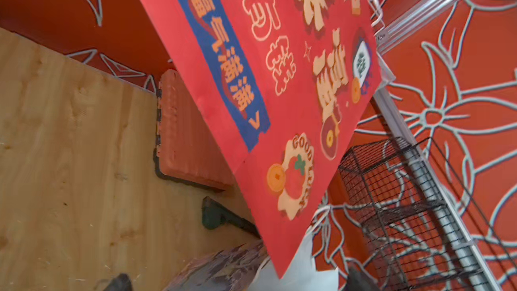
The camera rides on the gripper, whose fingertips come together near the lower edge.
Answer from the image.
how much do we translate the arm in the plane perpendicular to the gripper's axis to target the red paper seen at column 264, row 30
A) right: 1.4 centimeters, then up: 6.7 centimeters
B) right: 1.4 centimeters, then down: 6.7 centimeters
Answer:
A
